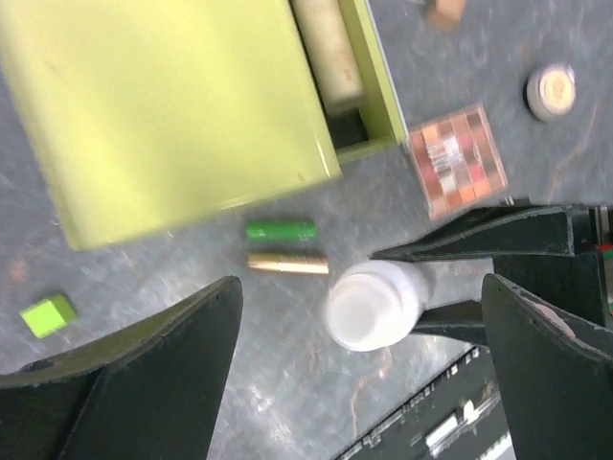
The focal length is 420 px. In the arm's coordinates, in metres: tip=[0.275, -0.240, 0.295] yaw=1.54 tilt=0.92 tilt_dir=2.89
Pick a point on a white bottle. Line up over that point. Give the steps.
White bottle: pixel (380, 292)
Going straight down, the gripper lands at: (288, 250)
Offset right in the image ~ 0.015 m
Offset up in the image ~ -0.008 m
Image right, in the arm's axes = (cos(yaw), sin(yaw)) = (cos(1.54), sin(1.54)) = (0.031, 1.000)
Image up, in the arm's axes = (-sin(yaw), cos(yaw)) = (-1.000, 0.031)
Move = offset right * image right + offset up * image up = 0.015 * (0.031, 1.000) + (-0.008) * (-1.000, 0.031) = (0.008, 0.015) m
Target = tip + move = (0.275, -0.240) + (0.008, 0.015) = (0.283, -0.225) m
Length of the move = sqrt(0.008**2 + 0.015**2) = 0.017 m
Lined up already (within 0.02 m)? 0.017 < 0.02, so yes
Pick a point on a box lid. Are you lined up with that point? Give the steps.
Box lid: pixel (163, 85)
Going straight down, the gripper lands at: (288, 250)
Offset right in the image ~ -0.082 m
Offset up in the image ~ 0.097 m
Image right, in the arm's axes = (cos(yaw), sin(yaw)) = (cos(1.54), sin(1.54)) = (0.031, 1.000)
Image up, in the arm's axes = (-sin(yaw), cos(yaw)) = (-1.000, 0.031)
Move = offset right * image right + offset up * image up = -0.082 * (0.031, 1.000) + 0.097 * (-1.000, 0.031) = (-0.100, -0.079) m
Target = tip + move = (0.275, -0.240) + (-0.100, -0.079) = (0.175, -0.319) m
Length of the move = sqrt((-0.100)**2 + (-0.079)**2) = 0.127 m
Lined up (within 0.02 m)? 0.127 >= 0.02, so no
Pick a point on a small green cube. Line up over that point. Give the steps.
Small green cube: pixel (50, 313)
Going straight down, the gripper lands at: (288, 250)
Offset right in the image ~ -0.203 m
Offset up in the image ~ -0.048 m
Image right, in the arm's axes = (cos(yaw), sin(yaw)) = (cos(1.54), sin(1.54)) = (0.031, 1.000)
Image up, in the arm's axes = (-sin(yaw), cos(yaw)) = (-1.000, 0.031)
Move = offset right * image right + offset up * image up = -0.203 * (0.031, 1.000) + (-0.048) * (-1.000, 0.031) = (0.042, -0.204) m
Target = tip + move = (0.275, -0.240) + (0.042, -0.204) = (0.317, -0.444) m
Length of the move = sqrt(0.042**2 + (-0.204)**2) = 0.208 m
Lined up already (within 0.02 m)? 0.208 >= 0.02, so no
